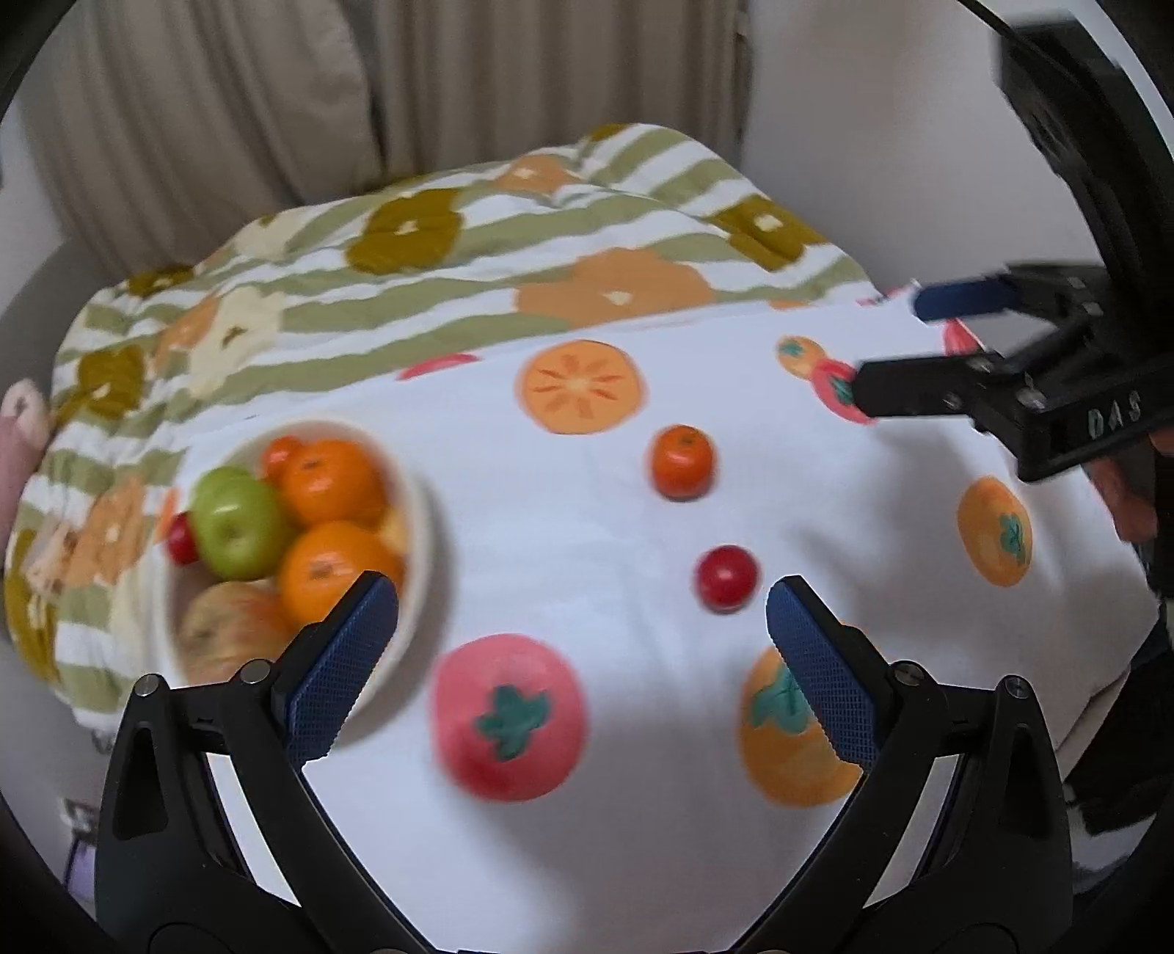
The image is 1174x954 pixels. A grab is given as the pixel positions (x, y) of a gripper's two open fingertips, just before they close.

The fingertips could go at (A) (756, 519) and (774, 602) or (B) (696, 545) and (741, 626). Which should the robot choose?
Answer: B

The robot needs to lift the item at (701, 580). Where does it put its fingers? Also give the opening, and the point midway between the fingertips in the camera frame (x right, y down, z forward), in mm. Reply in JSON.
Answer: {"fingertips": [[717, 540], [729, 630]], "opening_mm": 48, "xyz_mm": [69, 66, 210]}

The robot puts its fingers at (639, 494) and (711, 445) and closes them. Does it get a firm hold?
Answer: Yes

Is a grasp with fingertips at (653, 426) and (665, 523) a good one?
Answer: Yes

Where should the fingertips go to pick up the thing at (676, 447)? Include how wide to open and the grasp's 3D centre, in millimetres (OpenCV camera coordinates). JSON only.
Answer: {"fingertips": [[629, 458], [729, 484]], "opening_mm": 58, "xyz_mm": [53, 12, 248]}

